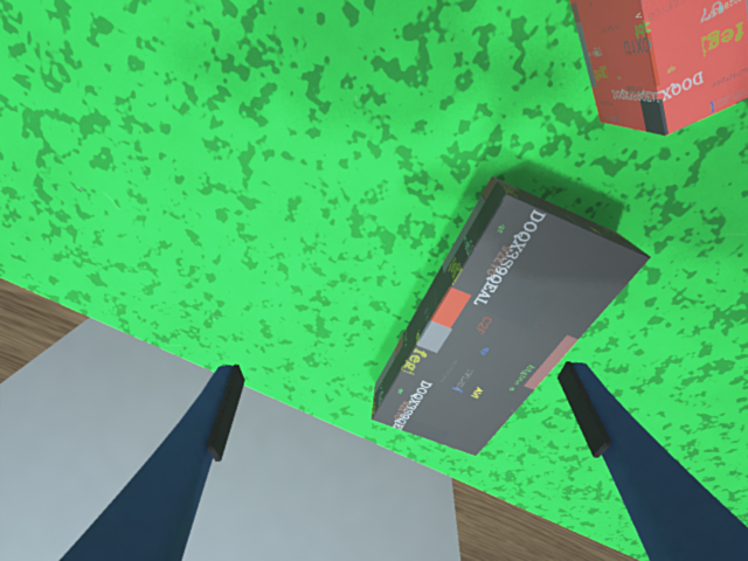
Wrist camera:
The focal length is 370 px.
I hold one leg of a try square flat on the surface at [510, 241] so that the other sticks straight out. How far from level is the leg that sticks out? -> 90°
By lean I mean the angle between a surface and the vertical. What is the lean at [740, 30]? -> 90°
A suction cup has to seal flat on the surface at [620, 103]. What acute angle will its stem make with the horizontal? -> 0°
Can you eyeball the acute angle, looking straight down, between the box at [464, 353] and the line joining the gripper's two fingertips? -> 68°
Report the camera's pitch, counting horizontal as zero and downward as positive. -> 61°
